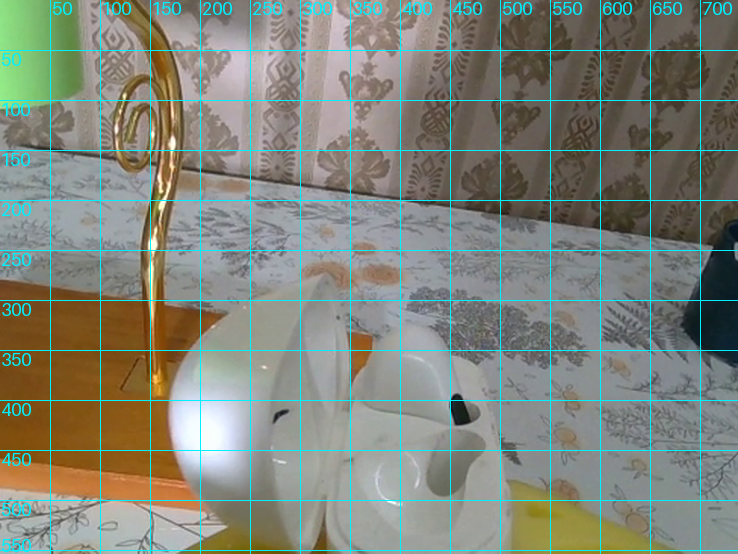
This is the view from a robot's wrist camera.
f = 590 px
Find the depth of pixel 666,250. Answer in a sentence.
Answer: The photo places pixel 666,250 at a depth of 58.3 cm.
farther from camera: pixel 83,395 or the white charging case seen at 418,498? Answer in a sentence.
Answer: Of the pair pixel 83,395 and the white charging case seen at 418,498, the one farther out is pixel 83,395.
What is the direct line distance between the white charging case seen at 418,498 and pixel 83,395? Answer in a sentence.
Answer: A straight line from the white charging case seen at 418,498 to pixel 83,395 would be 25.6 cm long.
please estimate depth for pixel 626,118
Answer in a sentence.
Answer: From where the picture was taken, pixel 626,118 is about 55.9 cm away.
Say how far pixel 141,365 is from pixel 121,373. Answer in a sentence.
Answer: The straight-line distance between pixel 141,365 and pixel 121,373 is 1.0 cm.
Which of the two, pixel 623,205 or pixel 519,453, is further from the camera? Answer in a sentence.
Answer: Depth comparison of pixel 623,205 and pixel 519,453: the farther is pixel 623,205.
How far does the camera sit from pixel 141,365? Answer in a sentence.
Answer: The depth of pixel 141,365 is 30.0 cm.
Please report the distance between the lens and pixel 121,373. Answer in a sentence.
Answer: The range from the camera to pixel 121,373 is 29.3 cm.
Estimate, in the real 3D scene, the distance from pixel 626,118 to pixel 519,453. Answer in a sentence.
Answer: Pixel 626,118 and pixel 519,453 are 39.0 cm apart.
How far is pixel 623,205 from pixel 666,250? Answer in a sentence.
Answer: The direct distance between pixel 623,205 and pixel 666,250 works out to 6.4 cm.
